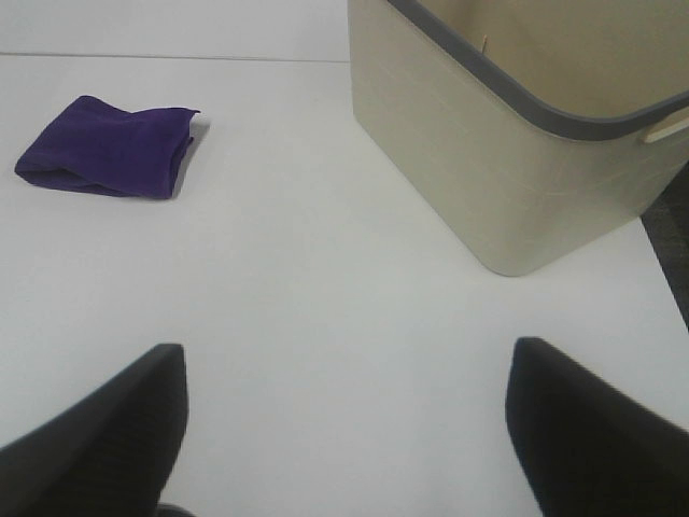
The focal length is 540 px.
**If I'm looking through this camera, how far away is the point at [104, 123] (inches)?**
24.5

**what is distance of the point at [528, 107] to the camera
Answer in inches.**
14.2

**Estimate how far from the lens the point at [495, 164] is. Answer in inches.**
16.5

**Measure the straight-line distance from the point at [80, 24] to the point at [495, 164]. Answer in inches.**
25.8

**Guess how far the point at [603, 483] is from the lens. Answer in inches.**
3.3

